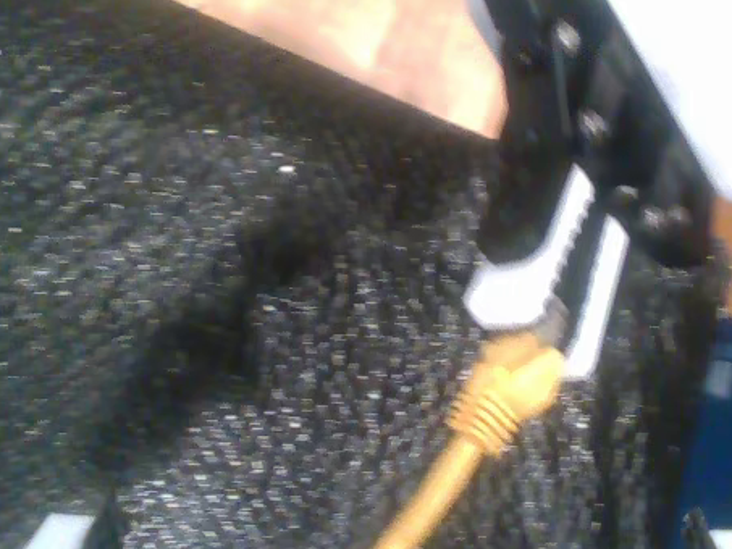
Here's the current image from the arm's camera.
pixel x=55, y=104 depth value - 51.4 centimetres
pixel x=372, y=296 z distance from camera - 54.4 centimetres
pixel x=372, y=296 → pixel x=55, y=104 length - 19.2 centimetres
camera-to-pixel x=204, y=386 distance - 50.9 centimetres
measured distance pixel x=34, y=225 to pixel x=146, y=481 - 13.9 centimetres
